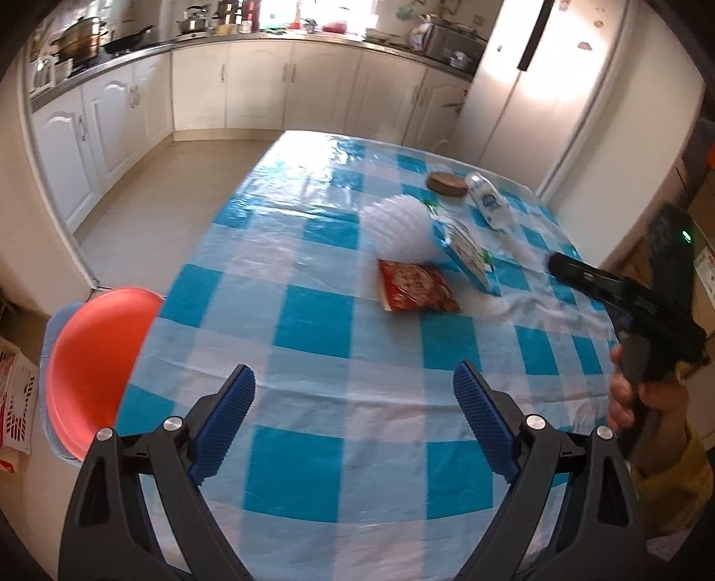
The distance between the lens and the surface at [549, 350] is 23.7 cm.
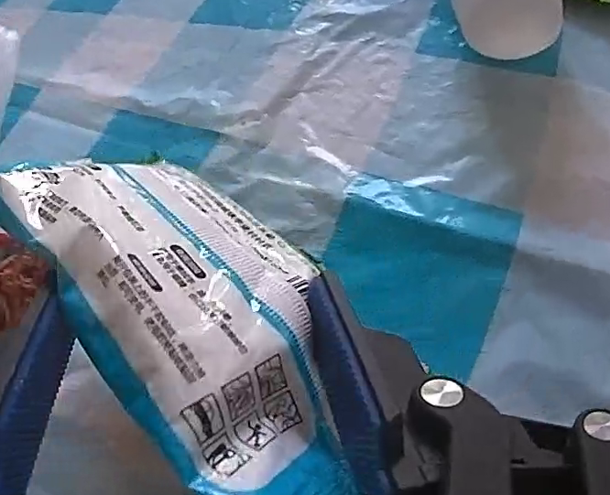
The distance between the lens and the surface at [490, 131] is 18.0 cm.
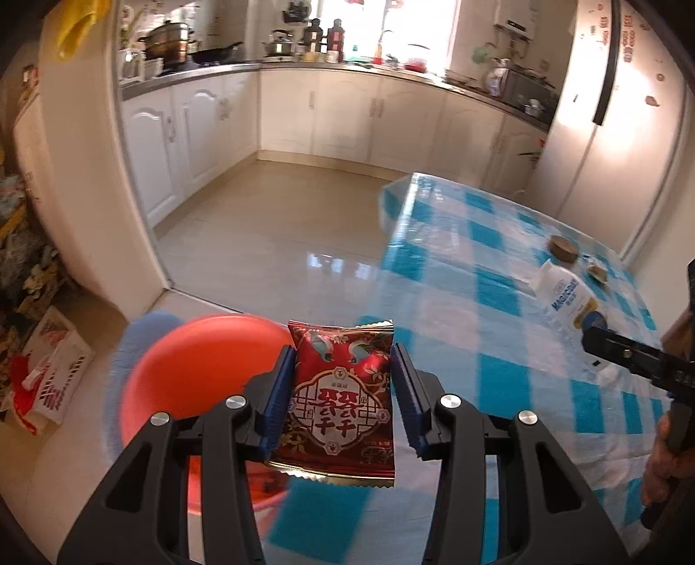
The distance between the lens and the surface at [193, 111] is 98.8 cm.
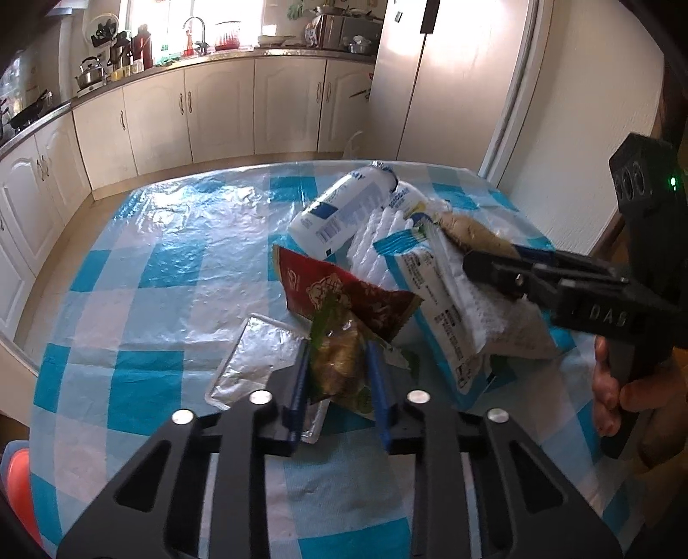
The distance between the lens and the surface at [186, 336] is 14.8 cm.
